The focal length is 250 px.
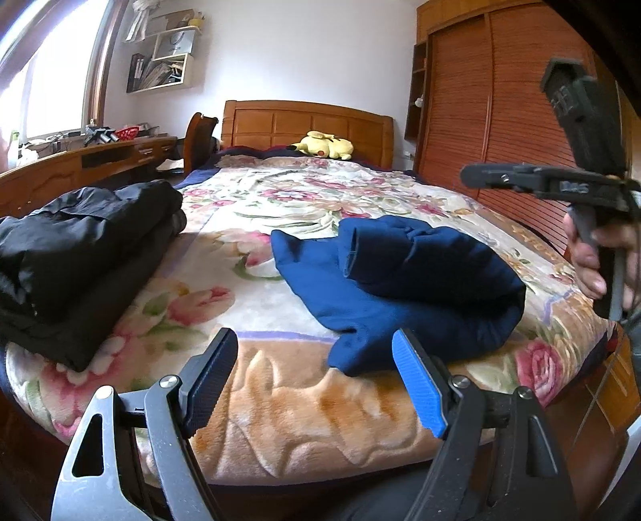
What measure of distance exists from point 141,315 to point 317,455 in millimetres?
224

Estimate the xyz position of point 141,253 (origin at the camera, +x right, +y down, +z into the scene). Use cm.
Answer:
(-22.4, -2.0, 26.2)

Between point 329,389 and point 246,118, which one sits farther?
point 246,118

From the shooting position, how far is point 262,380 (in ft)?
0.56

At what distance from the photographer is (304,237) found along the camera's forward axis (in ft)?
1.55

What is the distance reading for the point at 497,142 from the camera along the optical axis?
87.4cm

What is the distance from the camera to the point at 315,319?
251mm

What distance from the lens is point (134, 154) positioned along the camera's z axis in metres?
1.06

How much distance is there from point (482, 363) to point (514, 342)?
0.249 ft

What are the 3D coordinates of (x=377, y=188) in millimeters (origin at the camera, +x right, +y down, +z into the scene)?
(305, -387, 1120)

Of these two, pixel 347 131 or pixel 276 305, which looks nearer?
pixel 276 305

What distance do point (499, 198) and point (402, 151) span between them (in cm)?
126.3

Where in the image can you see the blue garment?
(400, 280)

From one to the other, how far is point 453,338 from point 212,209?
58.2 cm

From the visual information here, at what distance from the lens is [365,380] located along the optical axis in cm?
18.3

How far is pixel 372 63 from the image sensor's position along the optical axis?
1.52 metres

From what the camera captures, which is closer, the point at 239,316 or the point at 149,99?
the point at 239,316

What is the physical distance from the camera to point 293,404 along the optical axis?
159 millimetres
